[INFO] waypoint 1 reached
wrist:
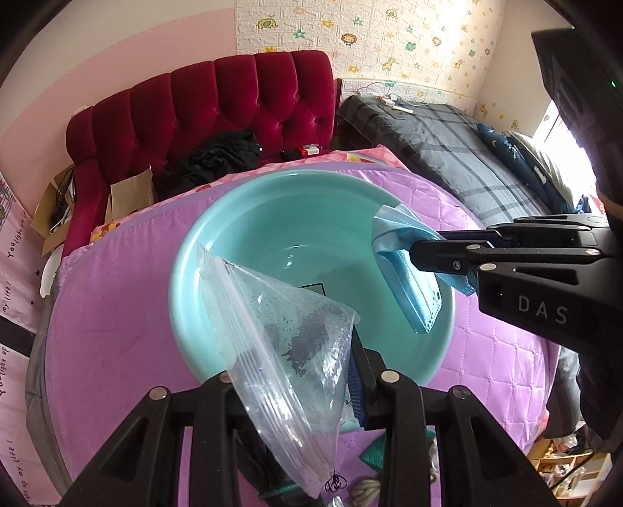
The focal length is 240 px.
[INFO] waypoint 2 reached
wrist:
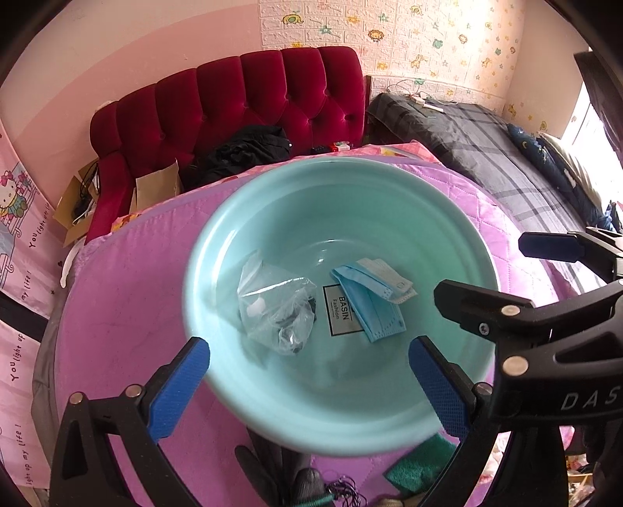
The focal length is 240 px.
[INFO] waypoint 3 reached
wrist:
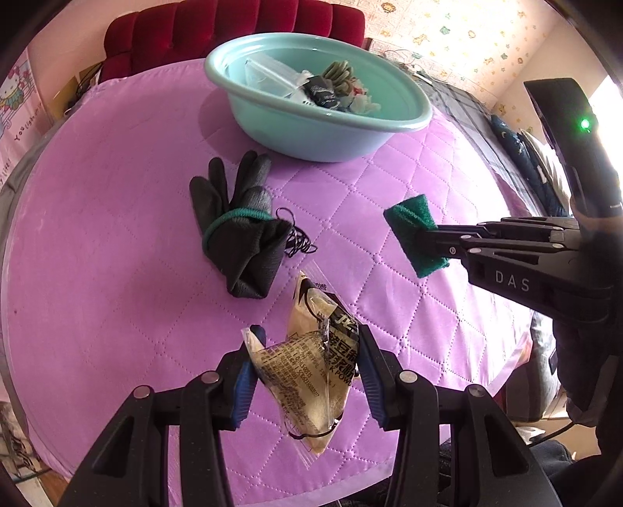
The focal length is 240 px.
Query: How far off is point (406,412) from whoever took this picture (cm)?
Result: ~6.1 cm
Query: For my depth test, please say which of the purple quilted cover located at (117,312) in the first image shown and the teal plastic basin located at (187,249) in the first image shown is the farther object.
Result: the purple quilted cover
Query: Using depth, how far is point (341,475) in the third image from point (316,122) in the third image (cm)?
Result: ~30.3 cm
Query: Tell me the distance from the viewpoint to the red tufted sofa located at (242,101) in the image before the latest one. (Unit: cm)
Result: ~76.1 cm
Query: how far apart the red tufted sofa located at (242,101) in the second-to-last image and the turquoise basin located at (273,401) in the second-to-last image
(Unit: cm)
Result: ~100.8 cm
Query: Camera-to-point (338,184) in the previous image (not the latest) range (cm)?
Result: ~25.0 cm
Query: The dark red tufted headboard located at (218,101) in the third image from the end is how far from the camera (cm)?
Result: ~74.4 cm
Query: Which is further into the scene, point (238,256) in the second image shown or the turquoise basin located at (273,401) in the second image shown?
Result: point (238,256) in the second image shown
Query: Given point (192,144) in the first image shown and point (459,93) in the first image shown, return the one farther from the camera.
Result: point (459,93) in the first image shown
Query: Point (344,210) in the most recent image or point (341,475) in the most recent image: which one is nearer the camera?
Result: point (341,475) in the most recent image
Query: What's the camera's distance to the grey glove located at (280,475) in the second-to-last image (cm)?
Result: ~15.3 cm
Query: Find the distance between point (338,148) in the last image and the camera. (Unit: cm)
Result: ~21.6 cm
